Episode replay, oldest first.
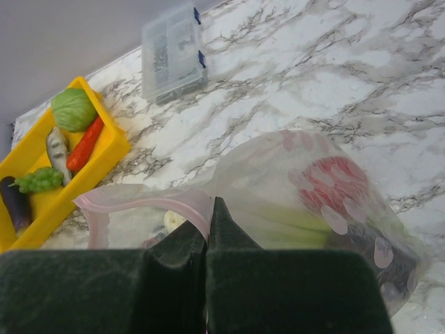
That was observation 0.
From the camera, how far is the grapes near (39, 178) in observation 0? 622 mm
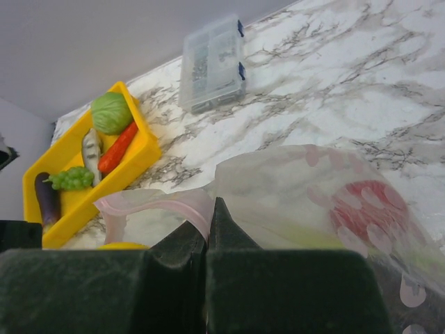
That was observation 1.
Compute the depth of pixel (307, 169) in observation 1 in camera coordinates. 394 mm
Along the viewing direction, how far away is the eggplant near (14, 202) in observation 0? 638 mm
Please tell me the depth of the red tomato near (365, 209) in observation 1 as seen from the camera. 320 mm
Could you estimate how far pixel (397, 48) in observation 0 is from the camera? 407 mm
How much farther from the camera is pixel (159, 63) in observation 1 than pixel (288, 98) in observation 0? 246 mm
